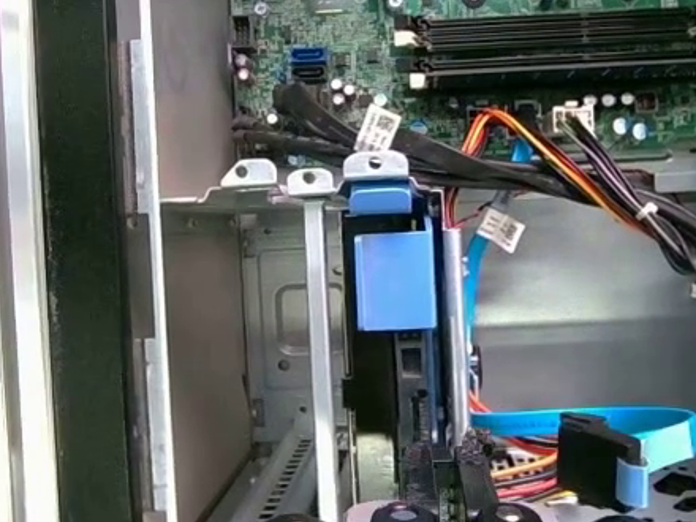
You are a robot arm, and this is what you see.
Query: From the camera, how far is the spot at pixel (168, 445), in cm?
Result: Approx. 16.7 centimetres.
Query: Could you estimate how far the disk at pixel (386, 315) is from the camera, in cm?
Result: Approx. 16.8 centimetres.
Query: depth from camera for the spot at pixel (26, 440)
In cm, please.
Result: Approx. 35.6 centimetres.
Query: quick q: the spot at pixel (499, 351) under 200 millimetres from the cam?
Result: No.
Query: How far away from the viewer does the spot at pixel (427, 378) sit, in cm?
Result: Approx. 17.5 centimetres.
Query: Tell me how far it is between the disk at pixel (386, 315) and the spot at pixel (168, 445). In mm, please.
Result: Approx. 65 millimetres.
